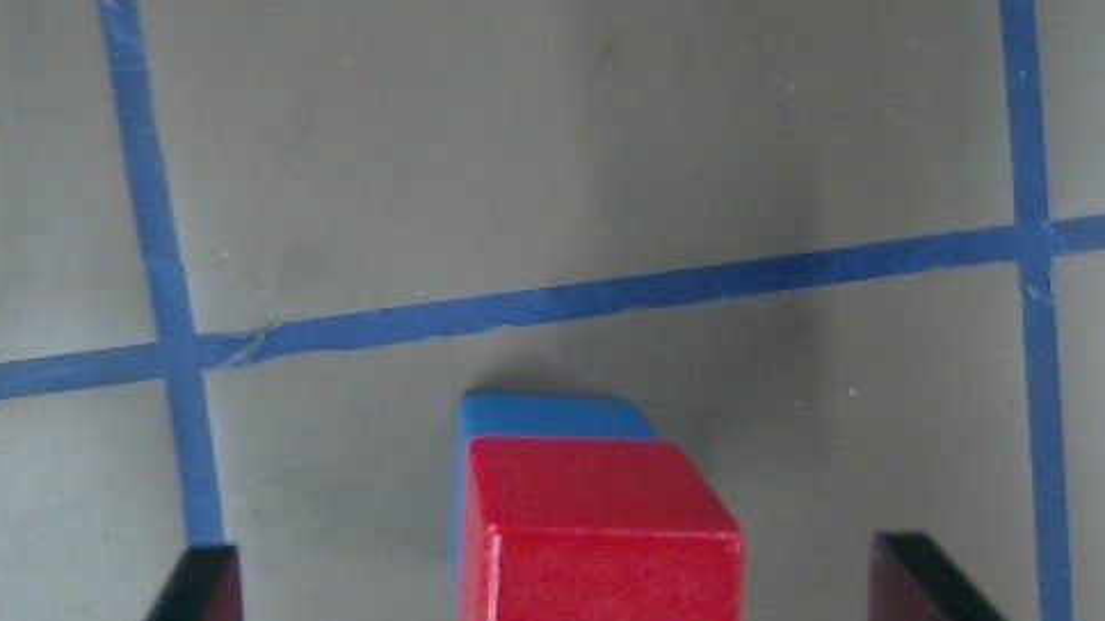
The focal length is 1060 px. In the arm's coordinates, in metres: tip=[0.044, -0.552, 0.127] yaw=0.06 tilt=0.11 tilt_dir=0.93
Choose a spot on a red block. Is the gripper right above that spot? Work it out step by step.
Red block: pixel (599, 578)
Spot straight below the gripper: (483, 381)
Offset right in the picture: about 0.014 m
Offset up in the picture: about -0.017 m
Picture right, in the arm's axes = (cos(yaw), sin(yaw)) = (cos(0.06), sin(0.06)) = (0.998, 0.060)
Picture up, in the arm's axes = (-sin(yaw), cos(yaw)) = (-0.060, 0.998)
Move = offset right * picture right + offset up * picture up = 0.014 * (0.998, 0.060) + (-0.017) * (-0.060, 0.998) = (0.015, -0.016) m
Target = tip + move = (0.044, -0.552) + (0.015, -0.016) = (0.059, -0.568) m
Distance to move = sqrt(0.015^2 + (-0.016)^2) = 0.022 m
Lined up (within 0.02 m)? 0.022 >= 0.02, so no
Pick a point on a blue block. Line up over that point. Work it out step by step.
Blue block: pixel (546, 418)
Spot straight below the gripper: (483, 381)
Offset right in the picture: about 0.015 m
Offset up in the picture: about -0.007 m
Picture right, in the arm's axes = (cos(yaw), sin(yaw)) = (cos(0.06), sin(0.06)) = (0.998, 0.060)
Picture up, in the arm's axes = (-sin(yaw), cos(yaw)) = (-0.060, 0.998)
Move = offset right * picture right + offset up * picture up = 0.015 * (0.998, 0.060) + (-0.007) * (-0.060, 0.998) = (0.015, -0.006) m
Target = tip + move = (0.044, -0.552) + (0.015, -0.006) = (0.059, -0.558) m
Distance to move = sqrt(0.015^2 + (-0.006)^2) = 0.016 m
Already lined up (within 0.02 m)? 0.016 < 0.02, so yes
